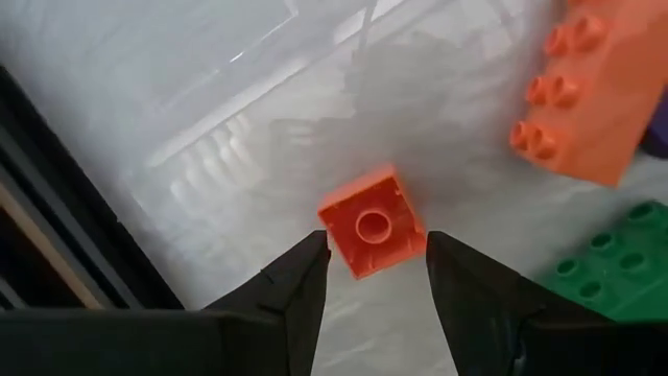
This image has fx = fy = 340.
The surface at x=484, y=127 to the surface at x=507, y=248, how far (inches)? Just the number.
2.0
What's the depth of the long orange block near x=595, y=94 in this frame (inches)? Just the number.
3.8
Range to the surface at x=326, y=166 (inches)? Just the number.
5.5
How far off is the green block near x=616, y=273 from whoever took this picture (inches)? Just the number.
4.7
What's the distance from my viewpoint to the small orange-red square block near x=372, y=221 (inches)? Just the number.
4.9
